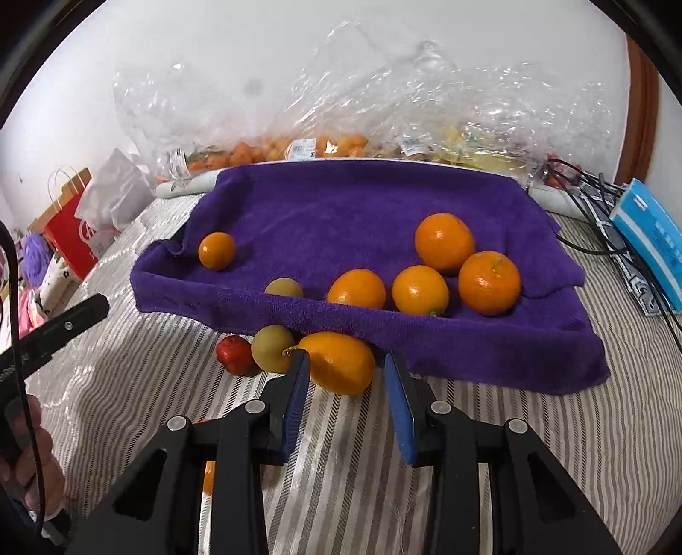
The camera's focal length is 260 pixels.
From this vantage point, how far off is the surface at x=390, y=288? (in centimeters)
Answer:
18 cm
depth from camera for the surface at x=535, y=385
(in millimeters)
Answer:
114 mm
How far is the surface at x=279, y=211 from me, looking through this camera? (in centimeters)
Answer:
27 cm
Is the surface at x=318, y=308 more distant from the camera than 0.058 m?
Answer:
yes
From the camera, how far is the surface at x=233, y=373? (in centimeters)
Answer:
14 cm
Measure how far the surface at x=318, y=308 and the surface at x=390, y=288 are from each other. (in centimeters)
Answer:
7 cm
